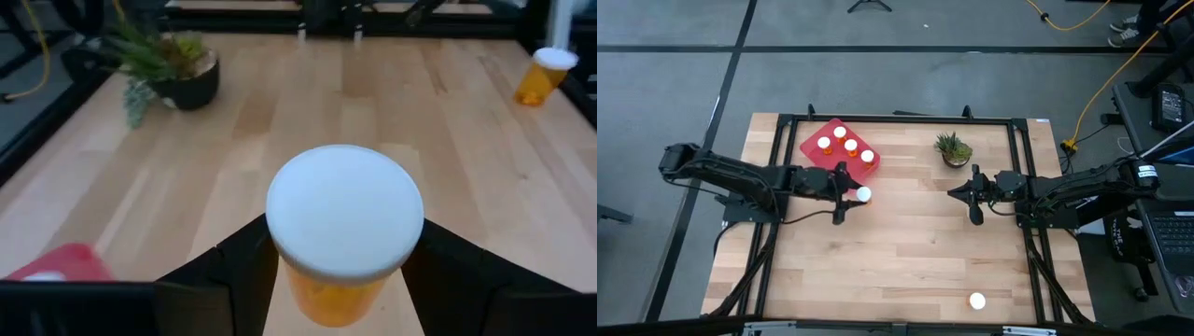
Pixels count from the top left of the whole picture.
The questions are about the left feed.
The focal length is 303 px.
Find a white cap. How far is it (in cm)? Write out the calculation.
Position in the image: (344, 210)
Endpoints: (266, 213), (424, 213)
Span in pixels = 424 - 266 = 158 px
Actual span ≈ 4.4 cm
Depth = focal length · actual span / span in pixels = 303 · 4.4 / 158 = 8.4 cm
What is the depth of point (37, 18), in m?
2.576
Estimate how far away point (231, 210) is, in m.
0.309
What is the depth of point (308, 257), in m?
0.078
